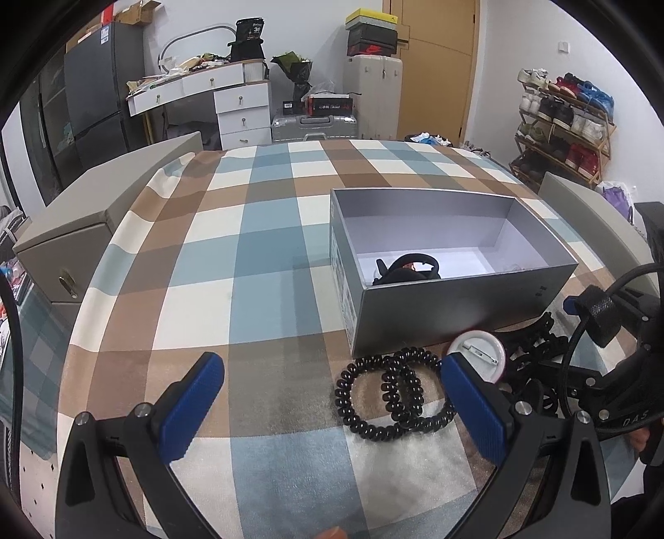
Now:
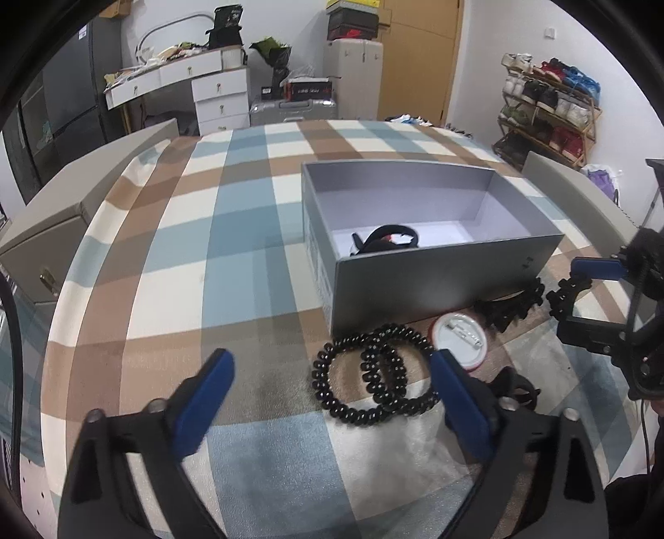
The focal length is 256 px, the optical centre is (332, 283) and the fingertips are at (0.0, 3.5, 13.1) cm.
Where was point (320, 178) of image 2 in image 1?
[347, 204]
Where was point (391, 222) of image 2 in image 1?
[414, 251]
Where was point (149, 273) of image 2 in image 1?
[176, 286]
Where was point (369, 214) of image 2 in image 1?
[393, 239]
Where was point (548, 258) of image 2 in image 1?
[562, 285]
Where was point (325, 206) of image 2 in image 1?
[352, 232]
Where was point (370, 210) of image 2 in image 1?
[394, 235]
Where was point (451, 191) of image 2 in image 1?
[472, 218]
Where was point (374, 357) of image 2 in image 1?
[394, 379]
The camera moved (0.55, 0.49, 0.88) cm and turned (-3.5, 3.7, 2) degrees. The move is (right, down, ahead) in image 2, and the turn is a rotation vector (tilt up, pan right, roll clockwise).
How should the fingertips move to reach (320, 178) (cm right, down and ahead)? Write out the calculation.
Match in image 1: (347, 204)
Lens distortion: small
With the camera's turn undone = (347, 204) rotated by (3.5, -3.7, -2) degrees = (327, 186)
Disparity in y = 186 - 178 = 8 px, too small to triangulate
Estimated depth ~ 16.6 cm
Right of the camera ~ -0.8 cm
Down from the camera ~ -7.3 cm
Offset = (right, down, depth) - fingertips = (-0.8, -7.3, 16.6) - (0.0, 3.5, 13.1) = (-0.8, -10.8, 3.5) cm
Would closing now pinch that exact spot? no
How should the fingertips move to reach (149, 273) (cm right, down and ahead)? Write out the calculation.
Match in image 1: (176, 286)
Lens distortion: too large to triangulate
Estimated depth ~ 17.2 cm
Right of the camera ~ -15.1 cm
Down from the camera ~ -0.9 cm
Offset = (right, down, depth) - fingertips = (-15.1, -0.9, 17.2) - (0.0, 3.5, 13.1) = (-15.1, -4.4, 4.1) cm
Would closing now pinch that exact spot? no
